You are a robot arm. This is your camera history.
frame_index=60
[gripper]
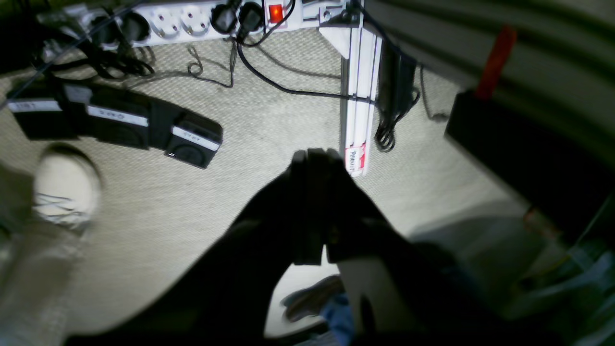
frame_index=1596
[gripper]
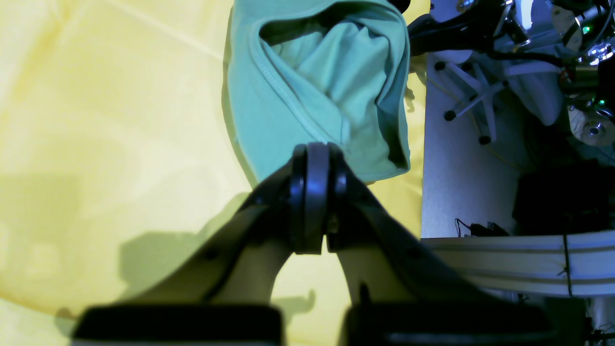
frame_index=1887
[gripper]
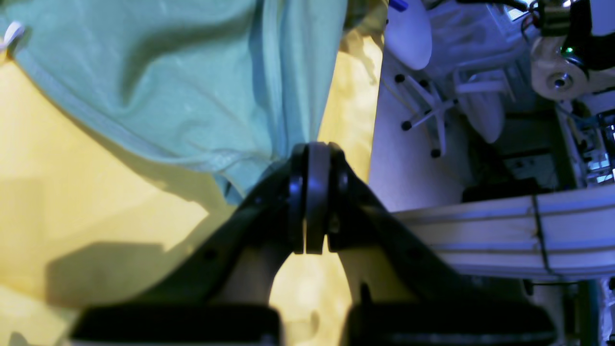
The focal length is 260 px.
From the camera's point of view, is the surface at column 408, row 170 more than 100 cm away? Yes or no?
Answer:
Yes.
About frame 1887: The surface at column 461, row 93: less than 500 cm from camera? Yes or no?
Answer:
Yes.
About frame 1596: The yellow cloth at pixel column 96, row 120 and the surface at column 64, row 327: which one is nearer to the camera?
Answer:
surface at column 64, row 327
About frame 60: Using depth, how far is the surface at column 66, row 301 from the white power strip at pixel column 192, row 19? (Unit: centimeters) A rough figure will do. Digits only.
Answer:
61
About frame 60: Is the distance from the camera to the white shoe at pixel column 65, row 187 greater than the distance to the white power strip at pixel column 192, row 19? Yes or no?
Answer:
Yes.
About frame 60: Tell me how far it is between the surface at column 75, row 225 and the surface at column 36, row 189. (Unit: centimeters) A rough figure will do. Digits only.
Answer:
10
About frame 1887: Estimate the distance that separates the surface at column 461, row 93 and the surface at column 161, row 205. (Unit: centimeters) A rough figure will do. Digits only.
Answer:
231
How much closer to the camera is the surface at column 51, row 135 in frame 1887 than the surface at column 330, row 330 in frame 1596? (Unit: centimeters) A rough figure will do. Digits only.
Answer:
11
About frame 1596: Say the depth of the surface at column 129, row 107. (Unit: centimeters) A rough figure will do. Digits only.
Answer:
20
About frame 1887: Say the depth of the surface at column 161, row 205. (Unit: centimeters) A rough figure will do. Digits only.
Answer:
14
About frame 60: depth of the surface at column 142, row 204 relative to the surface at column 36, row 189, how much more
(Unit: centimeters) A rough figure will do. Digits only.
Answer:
15
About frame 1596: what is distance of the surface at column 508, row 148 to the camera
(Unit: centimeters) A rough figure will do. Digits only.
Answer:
244
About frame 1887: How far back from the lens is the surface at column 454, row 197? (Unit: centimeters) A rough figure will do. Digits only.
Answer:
247
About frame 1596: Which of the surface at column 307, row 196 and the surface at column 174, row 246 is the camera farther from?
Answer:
surface at column 174, row 246
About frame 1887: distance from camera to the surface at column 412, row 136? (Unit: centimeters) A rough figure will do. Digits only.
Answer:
218
